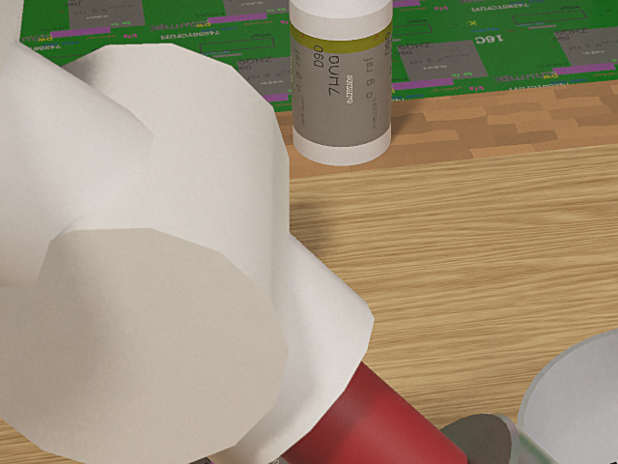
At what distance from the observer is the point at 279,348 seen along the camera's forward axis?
49.7cm

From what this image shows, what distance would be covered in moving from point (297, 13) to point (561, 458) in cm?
36.0

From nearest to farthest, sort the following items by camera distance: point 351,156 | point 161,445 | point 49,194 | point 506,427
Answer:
point 49,194 < point 161,445 < point 506,427 < point 351,156

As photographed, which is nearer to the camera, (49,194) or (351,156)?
(49,194)

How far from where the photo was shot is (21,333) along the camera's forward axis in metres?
0.493

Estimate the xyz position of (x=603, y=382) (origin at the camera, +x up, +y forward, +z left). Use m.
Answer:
(-0.076, 0.848, -0.148)

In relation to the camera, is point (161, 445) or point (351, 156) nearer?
point (161, 445)

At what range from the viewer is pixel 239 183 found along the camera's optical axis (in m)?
0.513

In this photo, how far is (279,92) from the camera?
2.457 meters

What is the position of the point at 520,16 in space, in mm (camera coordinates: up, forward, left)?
(334, 2624, -330)

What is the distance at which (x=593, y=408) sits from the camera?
85.6cm

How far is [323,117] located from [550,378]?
0.341 m

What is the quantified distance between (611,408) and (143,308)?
1.413 feet

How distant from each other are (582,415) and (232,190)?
0.399m

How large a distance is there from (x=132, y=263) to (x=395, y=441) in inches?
4.85

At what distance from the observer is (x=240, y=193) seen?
0.509 meters

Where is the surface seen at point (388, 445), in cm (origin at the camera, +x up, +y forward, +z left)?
(-7.0, 55.1, -2.6)

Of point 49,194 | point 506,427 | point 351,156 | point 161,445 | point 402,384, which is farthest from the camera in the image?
point 351,156

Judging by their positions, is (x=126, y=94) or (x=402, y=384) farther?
(x=402, y=384)

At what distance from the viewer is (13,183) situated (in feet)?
1.506

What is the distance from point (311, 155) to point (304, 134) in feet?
0.049

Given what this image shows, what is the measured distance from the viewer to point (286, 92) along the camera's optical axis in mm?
2457

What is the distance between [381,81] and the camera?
43.40 inches
